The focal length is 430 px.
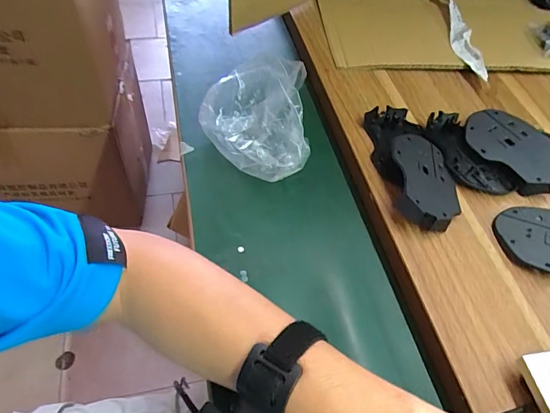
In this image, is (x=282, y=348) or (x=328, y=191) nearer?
(x=282, y=348)

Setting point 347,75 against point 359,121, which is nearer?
point 359,121

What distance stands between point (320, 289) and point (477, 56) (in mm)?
405

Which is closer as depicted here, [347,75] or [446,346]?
[446,346]

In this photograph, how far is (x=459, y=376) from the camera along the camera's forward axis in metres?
0.325

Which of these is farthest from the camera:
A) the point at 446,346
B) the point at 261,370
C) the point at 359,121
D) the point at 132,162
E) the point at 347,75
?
the point at 132,162

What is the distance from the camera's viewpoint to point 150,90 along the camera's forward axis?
64.48 inches

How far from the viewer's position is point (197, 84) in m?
0.544

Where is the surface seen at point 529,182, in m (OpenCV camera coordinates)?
(0.260, -0.025, 0.436)

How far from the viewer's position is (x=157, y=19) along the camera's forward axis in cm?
185.7

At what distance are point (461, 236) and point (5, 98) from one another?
902 mm

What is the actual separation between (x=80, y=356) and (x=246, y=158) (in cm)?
88.4

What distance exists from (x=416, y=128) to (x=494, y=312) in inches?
8.65

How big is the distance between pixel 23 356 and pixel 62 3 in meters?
0.797

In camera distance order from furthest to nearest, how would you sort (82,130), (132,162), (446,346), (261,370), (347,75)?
(132,162) → (82,130) → (347,75) → (446,346) → (261,370)

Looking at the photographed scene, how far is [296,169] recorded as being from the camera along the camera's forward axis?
0.463 m

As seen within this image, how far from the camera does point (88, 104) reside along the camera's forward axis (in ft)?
2.943

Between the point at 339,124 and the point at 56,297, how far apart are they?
1.119ft

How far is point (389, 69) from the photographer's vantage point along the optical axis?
0.559m

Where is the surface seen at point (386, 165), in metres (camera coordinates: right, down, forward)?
(0.117, -0.043, 0.447)

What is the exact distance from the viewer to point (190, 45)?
0.608m

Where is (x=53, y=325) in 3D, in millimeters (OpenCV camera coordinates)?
(-147, 79, 284)

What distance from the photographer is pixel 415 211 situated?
1.286 feet
